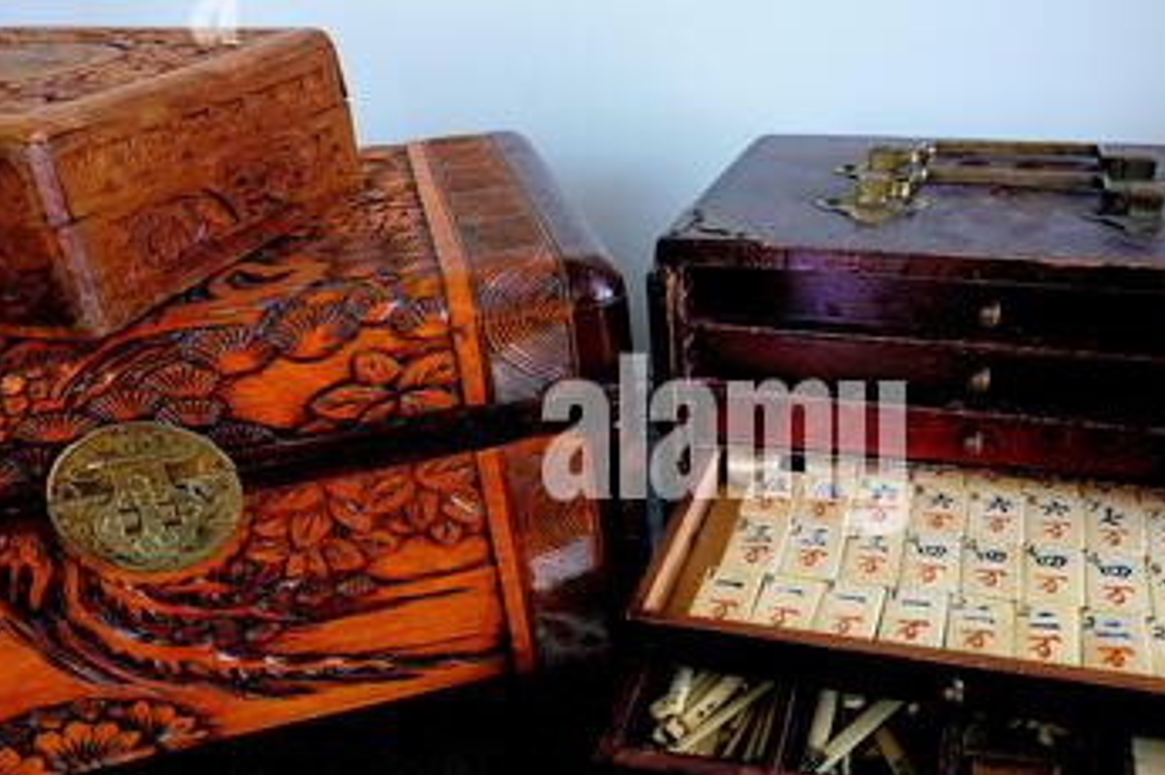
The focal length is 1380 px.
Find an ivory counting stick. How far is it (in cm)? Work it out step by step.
Position in the image: (856, 732)
Opposite edges: (816, 769), (893, 699)
Size in pixels = √((893 - 816)² + (769 - 699)²) = 104 px
True size ≈ 3.5 cm
Depth = focal length · true size / size in pixels = 1380 · 3.5 / 104 = 46.4 cm
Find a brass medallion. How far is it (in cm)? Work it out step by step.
Position in the image: (143, 497)
Opposite edges: (45, 490), (240, 503)
Size in pixels = √((240 - 45)² + (503 - 490)²) = 195 px
True size ≈ 6.2 cm
Depth = focal length · true size / size in pixels = 1380 · 6.2 / 195 = 43.9 cm
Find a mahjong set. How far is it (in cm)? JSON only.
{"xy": [991, 655], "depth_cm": 42.9}
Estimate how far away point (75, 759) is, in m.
0.46
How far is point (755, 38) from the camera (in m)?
0.62
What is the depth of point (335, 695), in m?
0.48
